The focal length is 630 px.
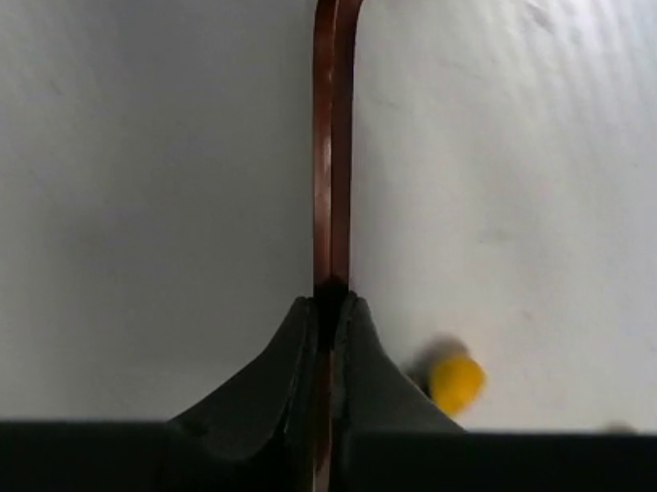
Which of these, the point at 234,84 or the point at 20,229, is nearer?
the point at 234,84

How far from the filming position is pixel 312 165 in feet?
0.450

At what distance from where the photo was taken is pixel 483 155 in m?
0.134

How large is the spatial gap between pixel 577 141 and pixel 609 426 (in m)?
0.089

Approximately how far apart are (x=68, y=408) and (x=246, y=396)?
4.39 inches

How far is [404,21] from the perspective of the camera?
12.1cm

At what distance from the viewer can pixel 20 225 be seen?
14.8cm

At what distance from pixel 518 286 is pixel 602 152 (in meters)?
0.037

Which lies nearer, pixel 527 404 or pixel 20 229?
pixel 20 229

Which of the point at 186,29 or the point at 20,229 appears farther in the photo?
the point at 20,229

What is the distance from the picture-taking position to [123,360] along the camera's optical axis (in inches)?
6.63

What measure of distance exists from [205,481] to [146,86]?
0.104 m

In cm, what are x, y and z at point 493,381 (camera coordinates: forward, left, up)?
(16.7, -4.4, -3.6)

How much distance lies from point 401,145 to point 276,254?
39mm

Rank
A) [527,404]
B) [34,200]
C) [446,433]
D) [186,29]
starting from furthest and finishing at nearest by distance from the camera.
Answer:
[527,404] > [34,200] > [186,29] > [446,433]

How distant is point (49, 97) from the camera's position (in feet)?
0.434

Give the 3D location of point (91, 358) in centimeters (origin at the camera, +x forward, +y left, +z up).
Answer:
(16.8, 6.2, -3.0)

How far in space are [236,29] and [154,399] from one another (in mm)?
103

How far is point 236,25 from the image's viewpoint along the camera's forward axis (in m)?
0.123

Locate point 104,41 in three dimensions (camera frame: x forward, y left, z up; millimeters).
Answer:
(126, 44, 40)

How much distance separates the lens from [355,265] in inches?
5.91

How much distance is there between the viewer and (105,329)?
0.163 metres

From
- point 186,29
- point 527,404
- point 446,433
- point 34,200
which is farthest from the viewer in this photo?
point 527,404
